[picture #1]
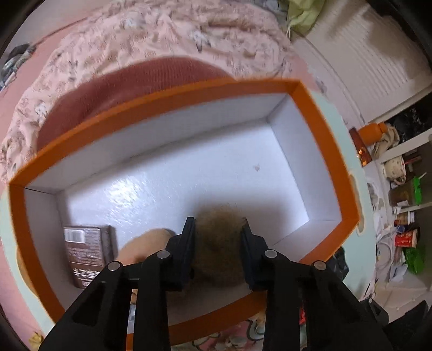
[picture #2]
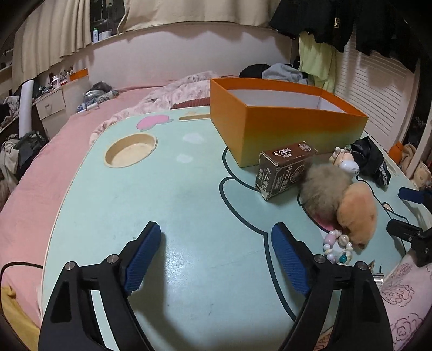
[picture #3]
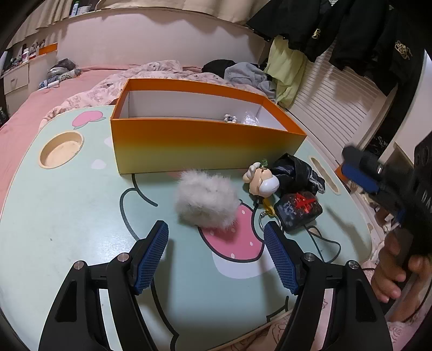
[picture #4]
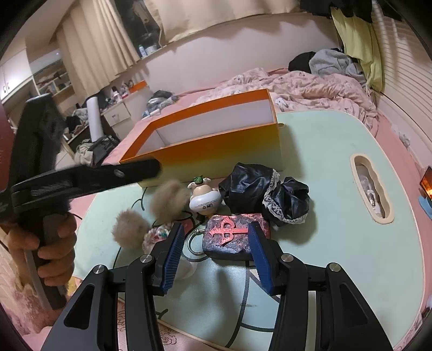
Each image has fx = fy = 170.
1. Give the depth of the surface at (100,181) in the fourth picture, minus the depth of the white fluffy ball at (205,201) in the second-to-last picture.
-4.2 centimetres.
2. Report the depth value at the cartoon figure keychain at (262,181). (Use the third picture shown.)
16.6 centimetres.
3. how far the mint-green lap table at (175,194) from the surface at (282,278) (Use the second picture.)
11.5 centimetres.
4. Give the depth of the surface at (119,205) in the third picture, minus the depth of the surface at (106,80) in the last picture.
-117.4 centimetres.
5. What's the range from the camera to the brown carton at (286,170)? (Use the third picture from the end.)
13.6 centimetres.
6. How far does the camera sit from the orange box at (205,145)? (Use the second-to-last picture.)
17.0 centimetres.
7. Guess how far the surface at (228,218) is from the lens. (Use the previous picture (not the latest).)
13.7 centimetres.
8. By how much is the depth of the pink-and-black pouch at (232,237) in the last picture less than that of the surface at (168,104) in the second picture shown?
43.1 centimetres.
